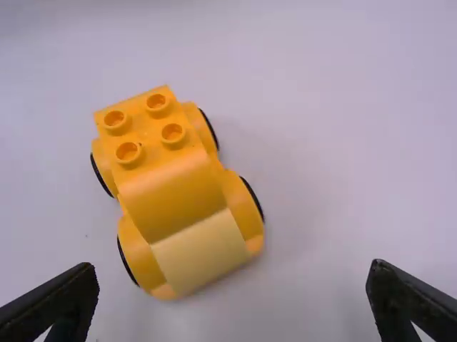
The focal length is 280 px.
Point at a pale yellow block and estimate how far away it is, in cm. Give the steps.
Location: (205, 251)
Edges: (163, 272), (241, 233)
Apparent size = √((241 − 163)² + (272 − 233)²) = 87 px
True size ≈ 3.2 cm
Depth = focal length × true size ÷ apparent size = 280 × 3.2 ÷ 87 = 10.3 cm
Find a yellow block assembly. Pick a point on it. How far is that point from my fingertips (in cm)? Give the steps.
Where the fingertips would meet: pixel (231, 276), depth ≈ 9.5 cm
Yellow block assembly: pixel (191, 224), depth ≈ 10.1 cm
Forward = object depth − fingertip depth = 10.1 − 9.5 = 0.6 cm
Right of the fingertips ≈ -1.5 cm
Down from the fingertips ≈ -1.7 cm
Total distance = √(forward² + right² + down²) = √(0.6² + (-1.5)² + (-1.7)²) = 2.3 cm
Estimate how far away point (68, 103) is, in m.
0.190
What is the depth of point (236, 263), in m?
0.111
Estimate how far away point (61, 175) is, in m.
0.161
